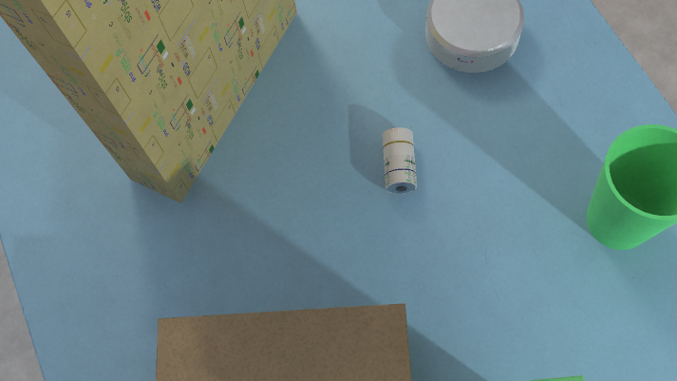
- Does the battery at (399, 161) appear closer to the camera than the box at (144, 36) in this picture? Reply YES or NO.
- NO
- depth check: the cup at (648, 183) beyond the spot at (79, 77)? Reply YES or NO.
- YES
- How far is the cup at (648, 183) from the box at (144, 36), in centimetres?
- Somewhere around 39.8 cm.
